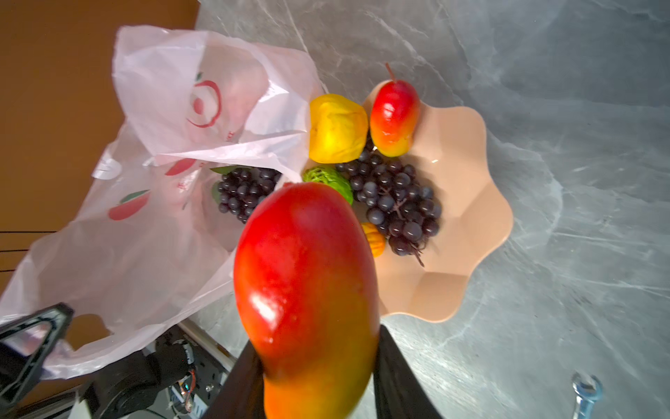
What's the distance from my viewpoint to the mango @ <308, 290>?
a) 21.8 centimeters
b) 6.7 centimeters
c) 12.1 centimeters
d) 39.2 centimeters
b)
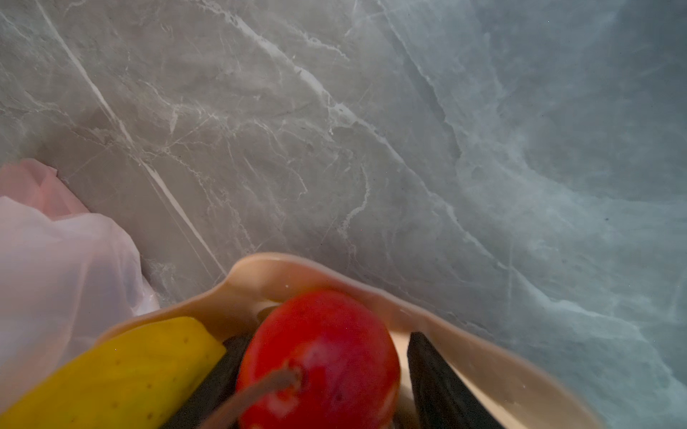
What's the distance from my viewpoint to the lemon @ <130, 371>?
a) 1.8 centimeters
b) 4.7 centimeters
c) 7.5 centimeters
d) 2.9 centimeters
c)
